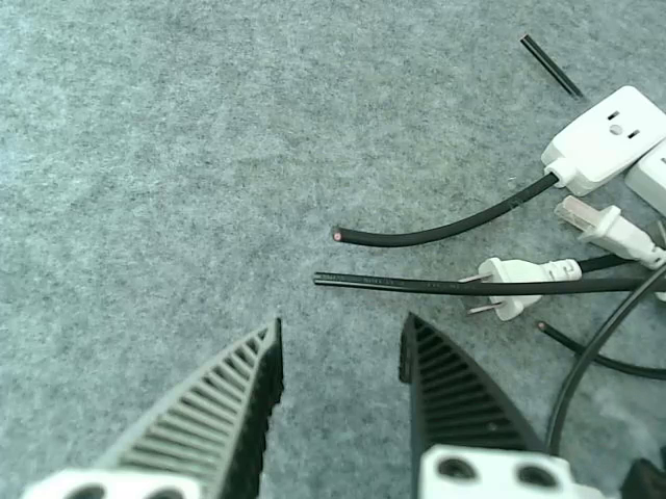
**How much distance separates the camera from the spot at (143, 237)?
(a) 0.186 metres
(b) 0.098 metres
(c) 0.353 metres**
a

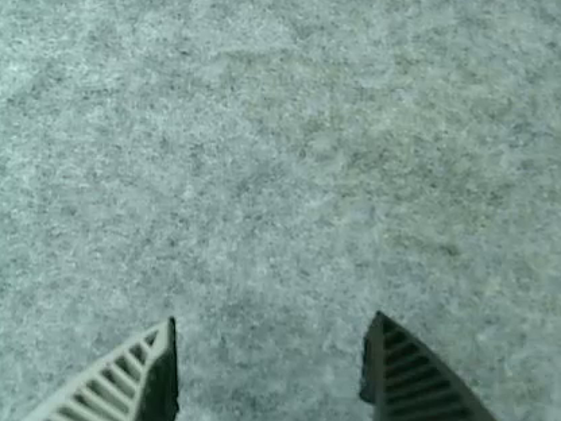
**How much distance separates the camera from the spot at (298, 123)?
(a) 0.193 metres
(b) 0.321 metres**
a

